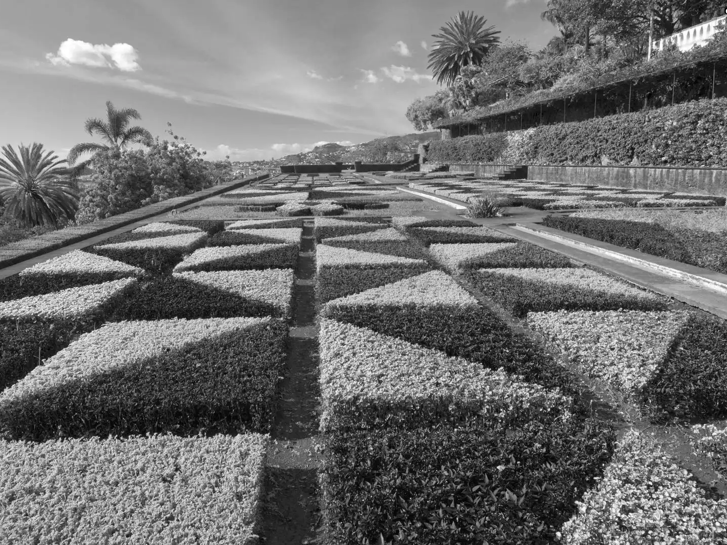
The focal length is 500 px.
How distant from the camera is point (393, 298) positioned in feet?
17.9

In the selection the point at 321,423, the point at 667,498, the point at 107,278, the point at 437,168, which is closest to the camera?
the point at 667,498

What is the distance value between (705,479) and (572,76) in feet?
99.3

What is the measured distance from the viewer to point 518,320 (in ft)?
17.0

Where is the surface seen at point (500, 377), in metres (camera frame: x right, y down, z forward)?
(0.94, 0.73, 3.56)

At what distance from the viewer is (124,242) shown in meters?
9.10

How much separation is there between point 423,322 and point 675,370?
1.94 m

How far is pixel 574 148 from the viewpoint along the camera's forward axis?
23236 millimetres

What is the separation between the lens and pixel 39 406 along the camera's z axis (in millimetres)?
3089

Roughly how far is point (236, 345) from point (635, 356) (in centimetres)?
310

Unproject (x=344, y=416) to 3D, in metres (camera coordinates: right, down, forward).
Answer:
(-0.13, 0.91, 3.19)

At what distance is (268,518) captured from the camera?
7.98 feet

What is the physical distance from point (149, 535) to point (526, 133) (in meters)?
28.8

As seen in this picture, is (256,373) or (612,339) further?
(612,339)

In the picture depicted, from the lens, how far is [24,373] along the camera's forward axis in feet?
12.6

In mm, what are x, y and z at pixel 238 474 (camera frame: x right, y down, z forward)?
(-619, 994, 2438)

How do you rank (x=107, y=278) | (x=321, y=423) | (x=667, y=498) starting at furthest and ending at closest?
(x=107, y=278) → (x=321, y=423) → (x=667, y=498)

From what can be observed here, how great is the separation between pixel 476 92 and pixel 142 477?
48010 millimetres

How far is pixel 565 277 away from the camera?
634cm

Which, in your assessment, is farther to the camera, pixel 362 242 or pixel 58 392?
pixel 362 242

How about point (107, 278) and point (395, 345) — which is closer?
point (395, 345)

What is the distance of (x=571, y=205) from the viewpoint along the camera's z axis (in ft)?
43.4

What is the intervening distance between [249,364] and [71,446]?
131cm
